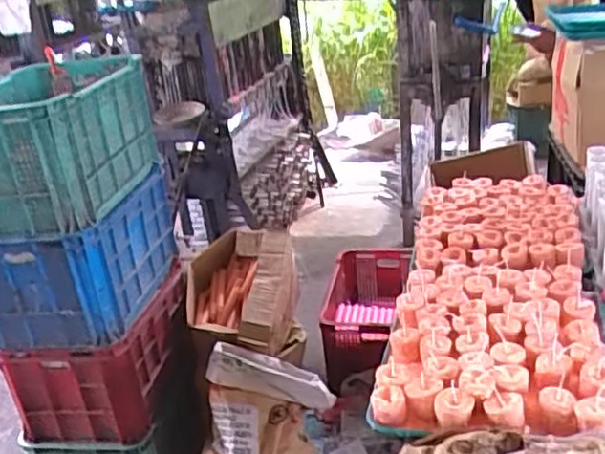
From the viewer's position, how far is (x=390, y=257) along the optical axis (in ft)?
7.267

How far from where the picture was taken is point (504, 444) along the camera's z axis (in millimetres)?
850

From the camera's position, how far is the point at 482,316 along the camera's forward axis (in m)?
1.069

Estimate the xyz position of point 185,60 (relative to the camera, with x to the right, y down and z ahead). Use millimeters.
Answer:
(-387, -552, 2222)

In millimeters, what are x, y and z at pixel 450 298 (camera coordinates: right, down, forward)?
(250, 121, 1143)

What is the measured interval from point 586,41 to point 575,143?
25.9 cm

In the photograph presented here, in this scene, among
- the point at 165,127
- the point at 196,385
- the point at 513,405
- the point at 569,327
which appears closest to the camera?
the point at 513,405

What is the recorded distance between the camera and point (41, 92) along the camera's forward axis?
5.424 feet

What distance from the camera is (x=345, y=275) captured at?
2.142 metres

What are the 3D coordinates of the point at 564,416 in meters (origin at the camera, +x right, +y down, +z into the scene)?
(0.340, 0.246, 0.886)

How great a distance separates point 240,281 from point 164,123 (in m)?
0.724

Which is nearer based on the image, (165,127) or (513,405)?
(513,405)

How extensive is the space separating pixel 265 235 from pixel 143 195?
432mm

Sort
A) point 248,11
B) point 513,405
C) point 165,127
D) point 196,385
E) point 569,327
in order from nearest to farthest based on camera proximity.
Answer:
1. point 513,405
2. point 569,327
3. point 196,385
4. point 165,127
5. point 248,11

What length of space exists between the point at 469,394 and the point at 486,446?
8.6cm

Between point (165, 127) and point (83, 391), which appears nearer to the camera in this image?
point (83, 391)

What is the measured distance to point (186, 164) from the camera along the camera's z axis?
7.688ft

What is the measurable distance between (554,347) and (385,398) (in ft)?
0.850

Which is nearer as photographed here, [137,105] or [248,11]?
[137,105]

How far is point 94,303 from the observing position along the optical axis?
4.534 feet

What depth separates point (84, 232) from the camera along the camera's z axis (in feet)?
4.324

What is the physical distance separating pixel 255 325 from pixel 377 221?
133.7cm

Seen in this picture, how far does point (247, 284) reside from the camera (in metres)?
1.795
